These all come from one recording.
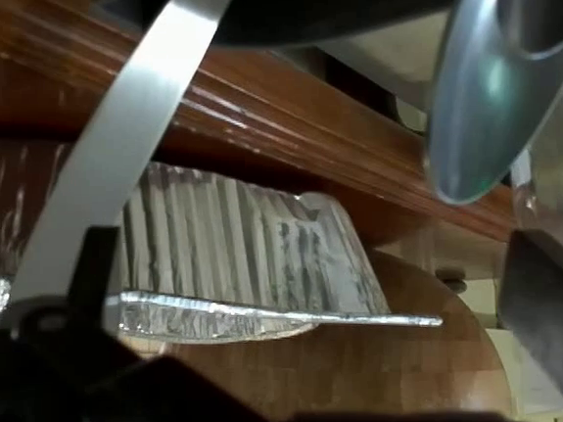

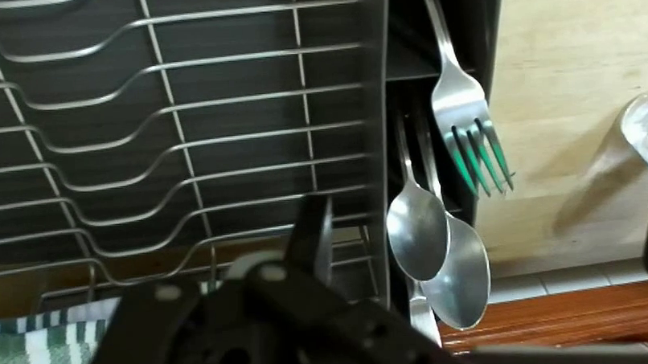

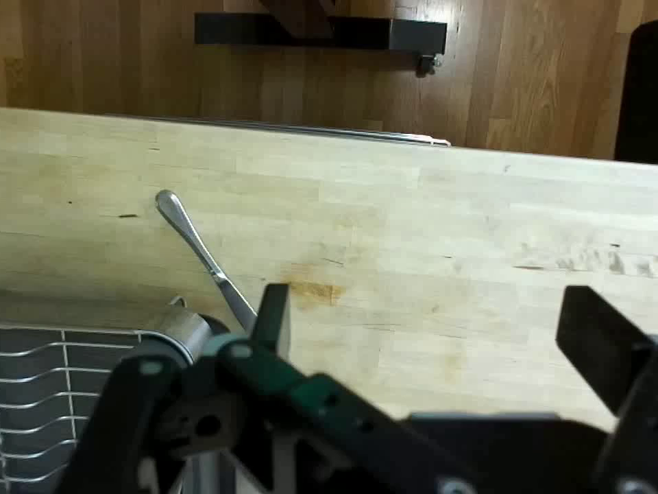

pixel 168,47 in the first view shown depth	180 millimeters
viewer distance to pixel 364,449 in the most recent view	79 millimeters
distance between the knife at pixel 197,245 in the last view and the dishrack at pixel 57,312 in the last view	151 millimeters
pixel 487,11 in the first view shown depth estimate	125 millimeters
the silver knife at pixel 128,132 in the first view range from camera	186 millimeters
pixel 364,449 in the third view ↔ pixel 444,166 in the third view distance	470 millimeters
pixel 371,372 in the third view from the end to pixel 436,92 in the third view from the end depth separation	333 millimeters
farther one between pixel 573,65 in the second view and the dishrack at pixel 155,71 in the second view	pixel 573,65 in the second view
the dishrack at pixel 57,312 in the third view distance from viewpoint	490 millimeters
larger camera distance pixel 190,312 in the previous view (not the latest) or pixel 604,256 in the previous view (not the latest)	pixel 604,256 in the previous view (not the latest)
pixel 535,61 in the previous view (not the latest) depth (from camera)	455 millimeters
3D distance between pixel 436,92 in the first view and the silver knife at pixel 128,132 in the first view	85 millimeters
